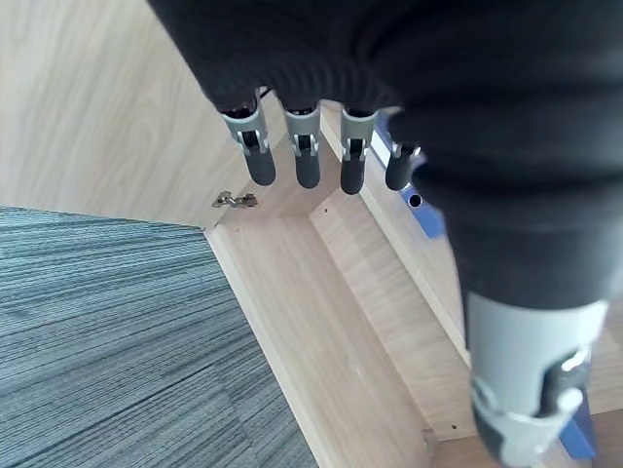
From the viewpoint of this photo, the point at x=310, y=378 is 603 millimeters away.
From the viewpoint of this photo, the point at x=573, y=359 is 61 millimeters away.
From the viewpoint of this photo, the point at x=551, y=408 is 67 millimeters away.
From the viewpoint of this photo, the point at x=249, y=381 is 547 millimeters away.
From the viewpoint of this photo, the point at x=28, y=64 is 302 millimeters away.
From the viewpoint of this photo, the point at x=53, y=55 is 304 millimeters away.
